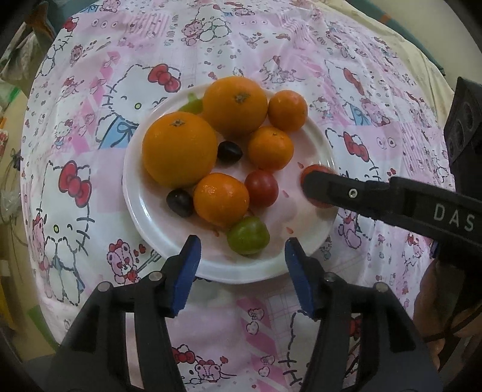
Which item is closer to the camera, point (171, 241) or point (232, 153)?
point (171, 241)

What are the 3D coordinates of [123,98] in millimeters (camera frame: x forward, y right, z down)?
(160, -136, -109)

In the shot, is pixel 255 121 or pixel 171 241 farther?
pixel 255 121

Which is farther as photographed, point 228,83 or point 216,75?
point 216,75

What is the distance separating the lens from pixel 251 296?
0.144 meters

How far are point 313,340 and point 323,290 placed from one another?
4.97 inches

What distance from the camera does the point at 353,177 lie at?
0.190 m

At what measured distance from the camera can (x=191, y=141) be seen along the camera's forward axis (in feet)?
0.407

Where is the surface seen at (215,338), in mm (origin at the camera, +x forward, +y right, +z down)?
(124, -23, 125)

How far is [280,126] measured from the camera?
16.7 centimetres

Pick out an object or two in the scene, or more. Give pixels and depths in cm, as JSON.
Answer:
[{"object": "pink patterned cloth", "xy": [271, 45], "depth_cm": 23.2}, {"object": "green tomato", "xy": [248, 235], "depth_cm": 13.4}, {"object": "small red tomato", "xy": [260, 188], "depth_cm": 14.9}, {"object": "white plate", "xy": [319, 142], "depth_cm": 18.1}]

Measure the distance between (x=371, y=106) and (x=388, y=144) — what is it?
0.077m

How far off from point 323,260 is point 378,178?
0.138m

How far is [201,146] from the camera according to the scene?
0.425ft

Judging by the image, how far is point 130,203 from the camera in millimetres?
123

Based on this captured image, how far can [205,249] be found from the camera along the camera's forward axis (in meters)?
0.139

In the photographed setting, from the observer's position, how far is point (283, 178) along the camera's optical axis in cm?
18.2

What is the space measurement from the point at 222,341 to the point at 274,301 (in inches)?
2.38
